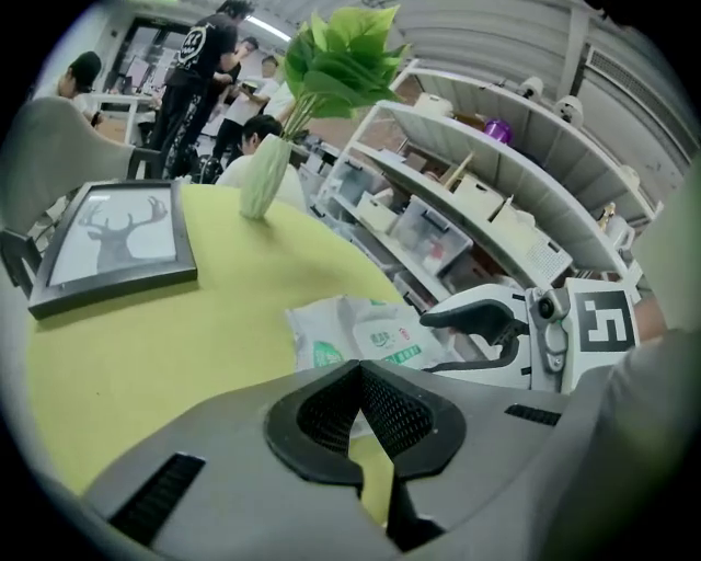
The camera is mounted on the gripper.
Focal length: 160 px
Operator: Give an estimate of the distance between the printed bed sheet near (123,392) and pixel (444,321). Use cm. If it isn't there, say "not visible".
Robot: not visible
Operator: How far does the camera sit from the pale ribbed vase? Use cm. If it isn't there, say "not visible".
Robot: 18.3
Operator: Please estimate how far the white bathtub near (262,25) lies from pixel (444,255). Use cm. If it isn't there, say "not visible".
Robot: not visible
